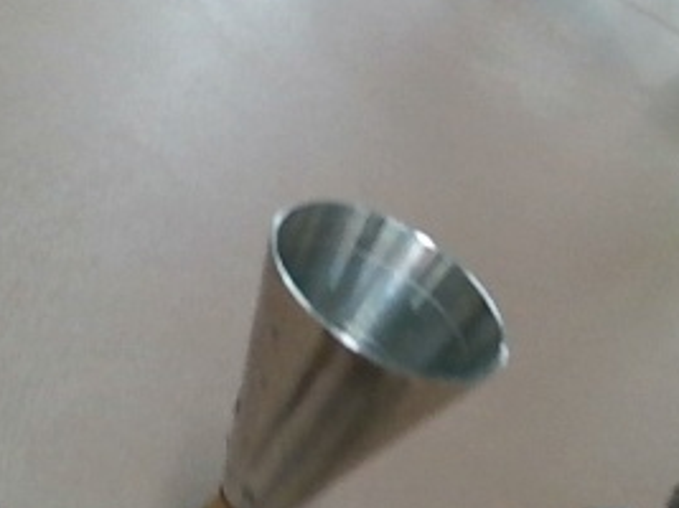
Between the surface at 606,273 and the surface at 59,16, the one lying at greater depth is the surface at 606,273.
The surface at 588,163 sits 68 cm from the camera.
Between the surface at 644,468 and the surface at 331,417, the one closer to the camera is the surface at 331,417.
A straight line from the surface at 372,138 to the surface at 331,417 would be 38 cm long.
Between the surface at 588,163 and the surface at 41,146, the distance is 42 cm.
Judging by eye, the surface at 41,146 is 37 cm from the camera.
In camera coordinates, the surface at 372,138 has a depth of 54 cm.
